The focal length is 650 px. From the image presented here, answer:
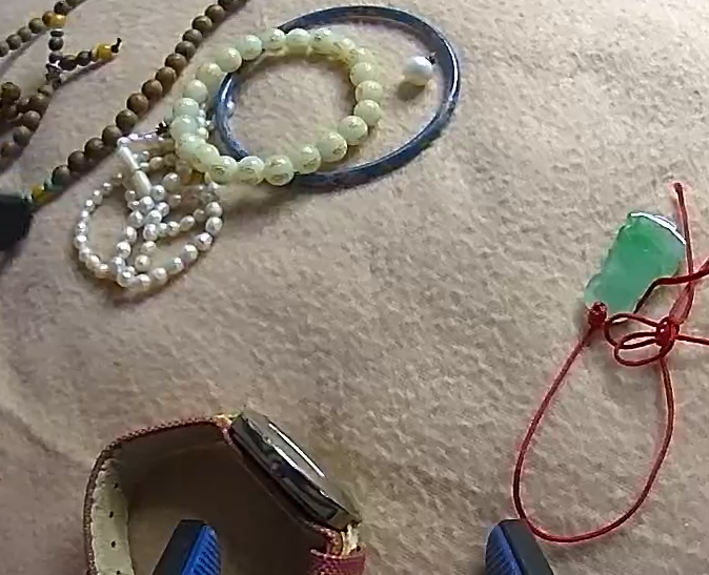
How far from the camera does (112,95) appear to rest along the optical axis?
20.2cm

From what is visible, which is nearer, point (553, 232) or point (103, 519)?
point (103, 519)

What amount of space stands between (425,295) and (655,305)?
53 millimetres

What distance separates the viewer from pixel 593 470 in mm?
123

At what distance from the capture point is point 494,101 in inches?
6.64

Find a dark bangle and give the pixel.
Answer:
(397, 88)

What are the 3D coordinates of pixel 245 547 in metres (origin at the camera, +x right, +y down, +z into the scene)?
(-0.023, 0.055, 0.128)

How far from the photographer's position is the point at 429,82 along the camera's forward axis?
177 millimetres

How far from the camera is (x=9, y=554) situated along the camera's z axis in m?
0.138

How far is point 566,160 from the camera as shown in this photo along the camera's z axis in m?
0.157

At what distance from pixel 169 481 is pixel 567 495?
0.086 metres

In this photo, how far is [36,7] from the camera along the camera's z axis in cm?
24.5

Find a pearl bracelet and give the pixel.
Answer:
[146, 225]

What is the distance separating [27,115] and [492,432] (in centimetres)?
18.7

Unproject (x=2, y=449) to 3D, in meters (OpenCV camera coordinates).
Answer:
(-0.095, 0.041, 0.151)

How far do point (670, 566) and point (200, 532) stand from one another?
9.3 centimetres

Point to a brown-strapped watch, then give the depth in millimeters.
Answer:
(251, 530), 130 millimeters

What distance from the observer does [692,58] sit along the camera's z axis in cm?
16.5

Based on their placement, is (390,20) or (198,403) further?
(390,20)

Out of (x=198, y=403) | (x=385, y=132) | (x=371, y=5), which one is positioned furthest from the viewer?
(x=371, y=5)
